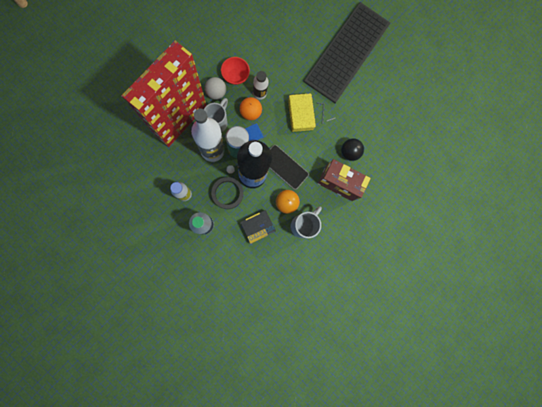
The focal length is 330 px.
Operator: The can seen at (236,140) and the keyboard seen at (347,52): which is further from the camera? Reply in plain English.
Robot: In this photo, of the can seen at (236,140) and the keyboard seen at (347,52), the more distant one is the keyboard.
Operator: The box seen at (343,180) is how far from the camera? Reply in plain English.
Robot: The camera sees the box seen at (343,180) at a depth of 99.3 centimeters.
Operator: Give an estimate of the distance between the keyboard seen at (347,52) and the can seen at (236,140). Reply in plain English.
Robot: distance from the keyboard seen at (347,52) to the can seen at (236,140) is roughly 51.9 centimeters
